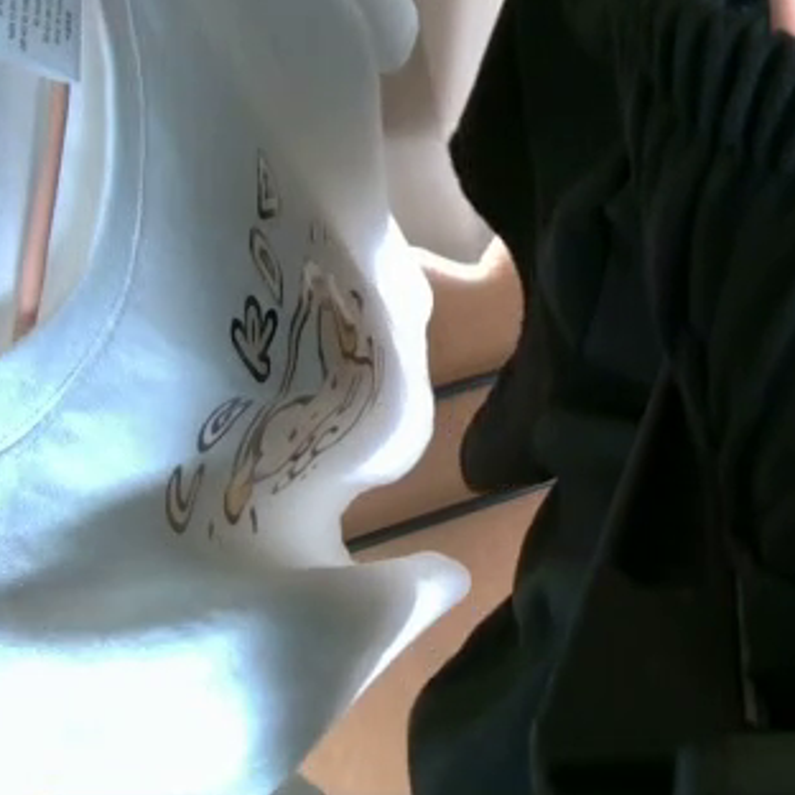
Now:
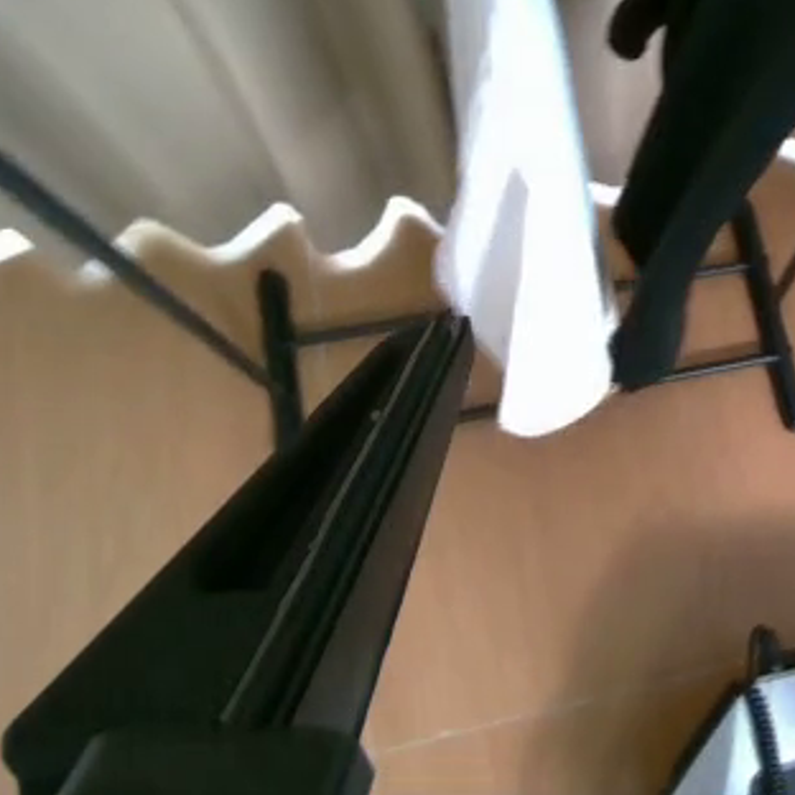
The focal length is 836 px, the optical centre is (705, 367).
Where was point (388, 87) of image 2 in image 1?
hidden
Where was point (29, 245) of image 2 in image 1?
out of view
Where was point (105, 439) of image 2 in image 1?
out of view
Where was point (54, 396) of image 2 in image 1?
out of view
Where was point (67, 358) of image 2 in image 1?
out of view
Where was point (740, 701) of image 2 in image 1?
out of view
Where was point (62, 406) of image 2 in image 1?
out of view
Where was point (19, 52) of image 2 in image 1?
out of view
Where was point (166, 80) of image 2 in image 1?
out of view
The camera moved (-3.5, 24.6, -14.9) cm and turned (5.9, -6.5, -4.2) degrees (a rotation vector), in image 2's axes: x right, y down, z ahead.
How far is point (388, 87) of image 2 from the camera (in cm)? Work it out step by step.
Same point in image 1: hidden, so can't triangulate
Depth by eye: about 103.7 cm
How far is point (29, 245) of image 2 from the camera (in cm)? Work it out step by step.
Same point in image 1: out of view, so can't triangulate
Depth by eye: about 133.5 cm
